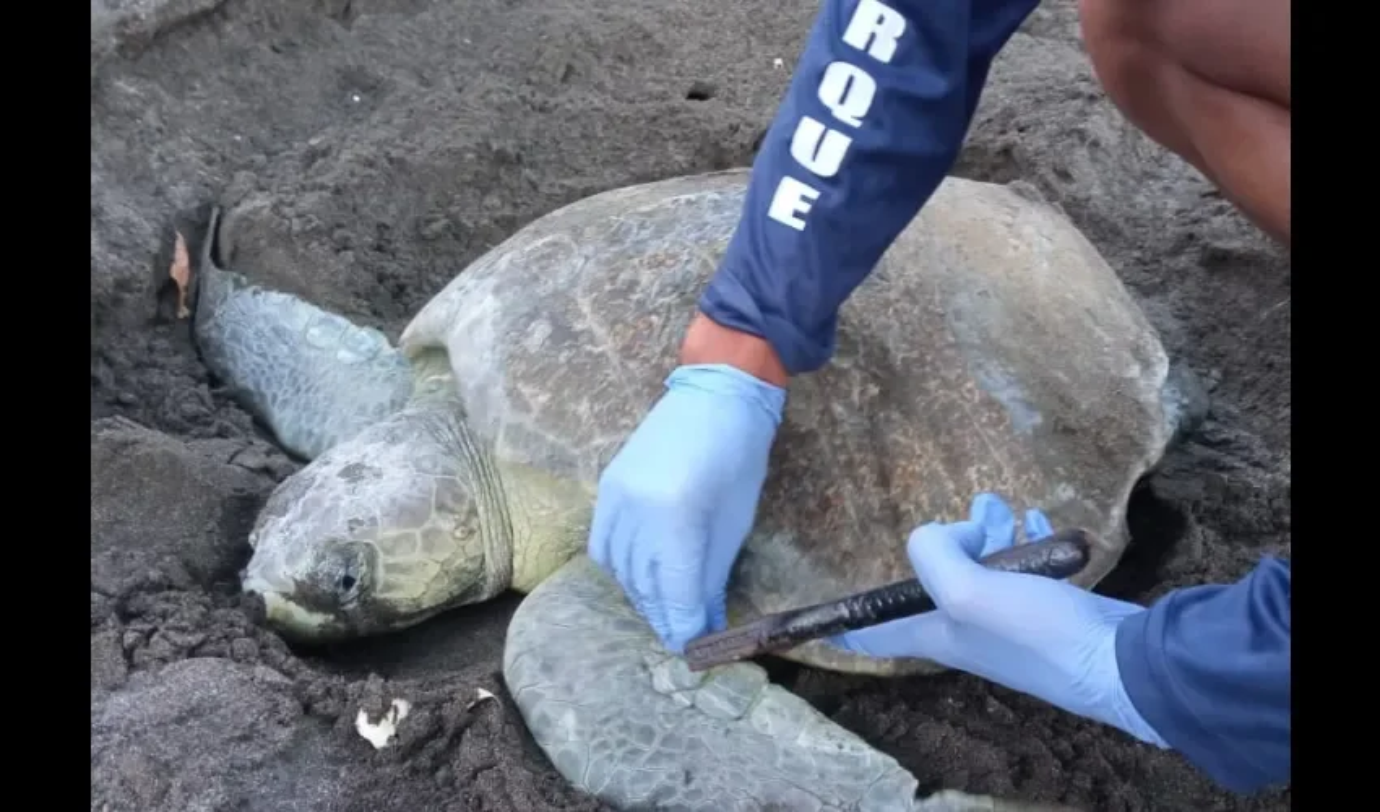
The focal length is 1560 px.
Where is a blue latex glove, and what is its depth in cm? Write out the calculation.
Pixel: (1010, 621)
Edge pixels: (909, 552), (1163, 741)
Apparent size = sqrt((1163 - 909)^2 + (741 - 552)^2) = 317 px
True size: about 18.7 cm
Depth = focal length * true size / apparent size = 1560 * 18.7 / 317 = 92.0 cm
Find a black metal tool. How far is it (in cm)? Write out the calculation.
Pixel: (877, 604)
Edge pixels: (685, 660), (1091, 546)
Apparent size = sqrt((1091 - 685)^2 + (660 - 546)^2) = 422 px
True size: about 25.7 cm
Depth = focal length * true size / apparent size = 1560 * 25.7 / 422 = 95.0 cm
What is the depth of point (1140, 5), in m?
1.012
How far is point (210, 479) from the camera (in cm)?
123.4
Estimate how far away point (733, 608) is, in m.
1.098
